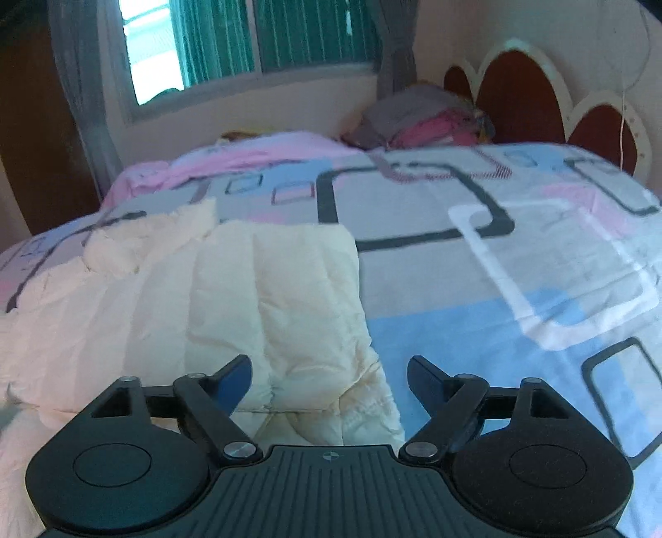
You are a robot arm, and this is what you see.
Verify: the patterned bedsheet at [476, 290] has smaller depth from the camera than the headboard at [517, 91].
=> yes
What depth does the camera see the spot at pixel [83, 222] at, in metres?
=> about 0.501 m
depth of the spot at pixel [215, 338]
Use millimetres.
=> about 220 mm
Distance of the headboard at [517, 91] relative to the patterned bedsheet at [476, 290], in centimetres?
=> about 131.8 cm
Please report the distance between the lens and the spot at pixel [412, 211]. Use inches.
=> about 14.9 in
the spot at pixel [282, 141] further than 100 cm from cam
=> no
